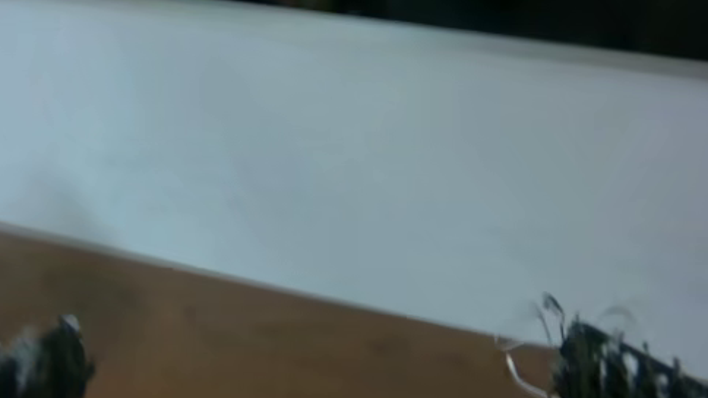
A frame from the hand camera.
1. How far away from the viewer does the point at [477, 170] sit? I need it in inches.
24.0
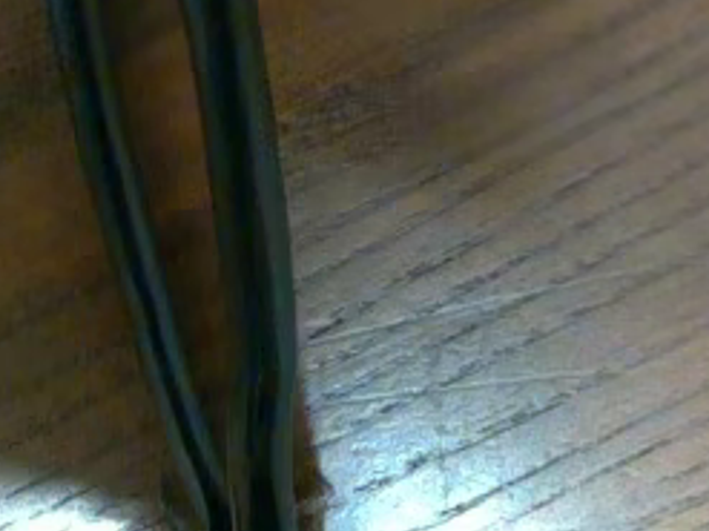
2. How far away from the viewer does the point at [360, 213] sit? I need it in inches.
3.4
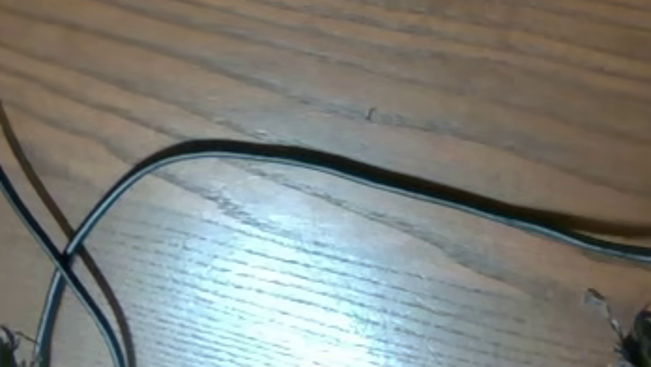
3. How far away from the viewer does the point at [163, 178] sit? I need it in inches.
9.3
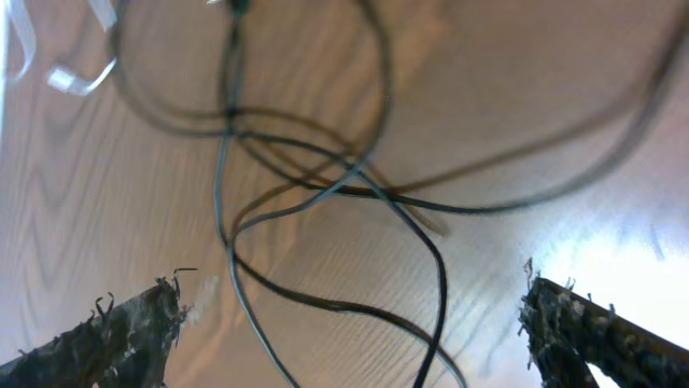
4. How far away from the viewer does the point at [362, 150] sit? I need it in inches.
9.5
